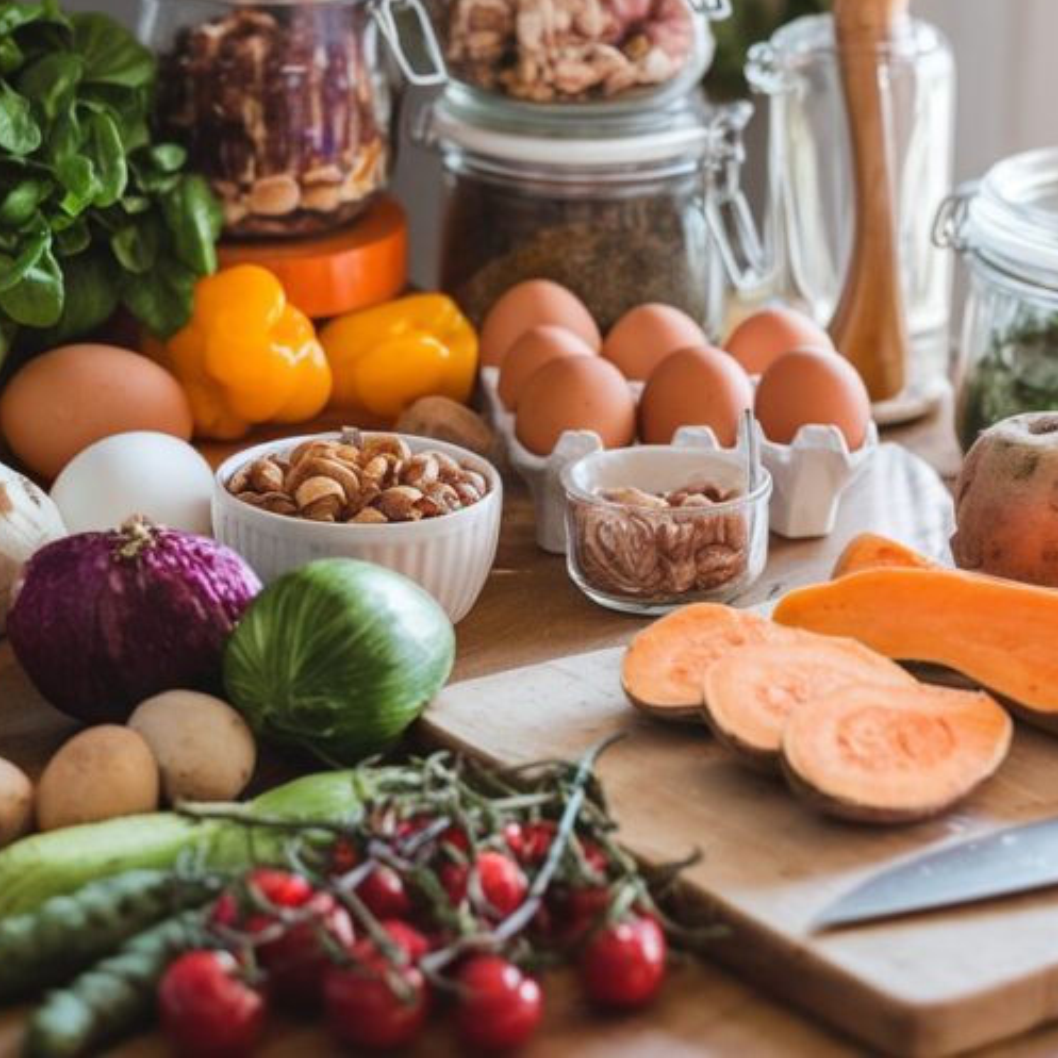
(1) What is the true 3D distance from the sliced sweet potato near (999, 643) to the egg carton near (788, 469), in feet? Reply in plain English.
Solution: My estimate is 0.6 feet.
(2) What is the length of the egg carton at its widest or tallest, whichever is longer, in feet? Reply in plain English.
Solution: It's about 0.5 feet long.
